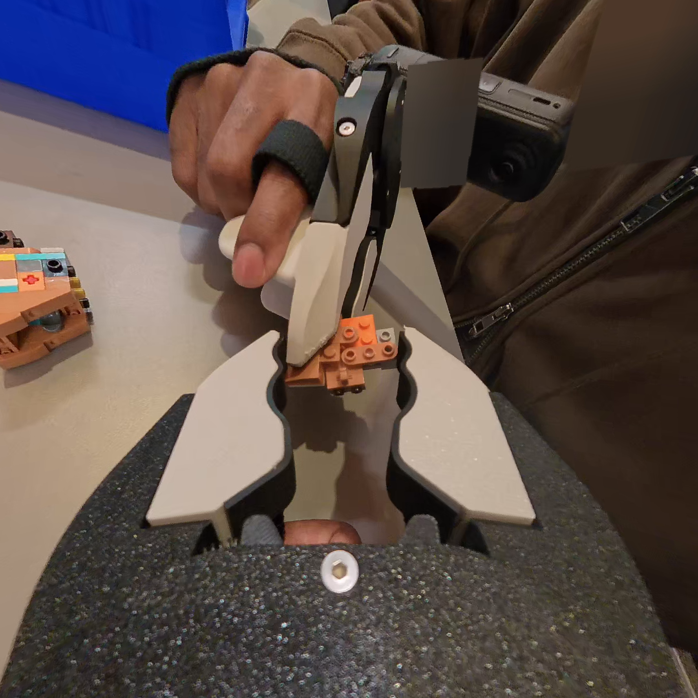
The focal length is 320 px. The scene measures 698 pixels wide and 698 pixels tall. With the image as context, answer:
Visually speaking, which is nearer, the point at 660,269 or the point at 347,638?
the point at 347,638

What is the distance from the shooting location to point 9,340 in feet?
0.416

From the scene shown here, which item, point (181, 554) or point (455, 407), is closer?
point (181, 554)

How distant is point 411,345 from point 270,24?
53.6 centimetres

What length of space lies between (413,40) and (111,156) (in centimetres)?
26.6

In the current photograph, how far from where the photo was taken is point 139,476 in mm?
67

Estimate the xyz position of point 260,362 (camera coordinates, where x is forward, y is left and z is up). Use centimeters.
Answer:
(10.4, 3.0, -0.4)

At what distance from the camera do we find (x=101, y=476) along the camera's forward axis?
13.2cm

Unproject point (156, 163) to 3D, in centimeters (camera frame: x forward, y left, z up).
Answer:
(22.9, 13.9, 13.4)

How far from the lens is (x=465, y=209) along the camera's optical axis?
0.272 metres

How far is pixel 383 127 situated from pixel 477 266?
0.490 ft

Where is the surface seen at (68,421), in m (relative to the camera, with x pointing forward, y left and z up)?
(0.137, 0.124, -0.032)

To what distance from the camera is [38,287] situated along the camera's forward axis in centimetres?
12.7

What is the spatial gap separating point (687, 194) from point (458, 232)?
138mm

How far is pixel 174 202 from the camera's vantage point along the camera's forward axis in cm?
21.8

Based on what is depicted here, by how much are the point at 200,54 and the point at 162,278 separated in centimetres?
14.6

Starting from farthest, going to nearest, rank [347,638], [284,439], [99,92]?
[99,92] > [284,439] > [347,638]

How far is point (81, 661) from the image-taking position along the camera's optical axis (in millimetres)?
40

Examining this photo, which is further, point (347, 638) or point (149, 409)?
point (149, 409)

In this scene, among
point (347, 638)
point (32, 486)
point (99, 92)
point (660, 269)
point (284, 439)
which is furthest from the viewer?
point (99, 92)

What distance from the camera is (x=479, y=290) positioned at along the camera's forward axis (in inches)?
10.04

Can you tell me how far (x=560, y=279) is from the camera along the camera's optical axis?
20.8 cm

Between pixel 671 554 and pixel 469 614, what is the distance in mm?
206
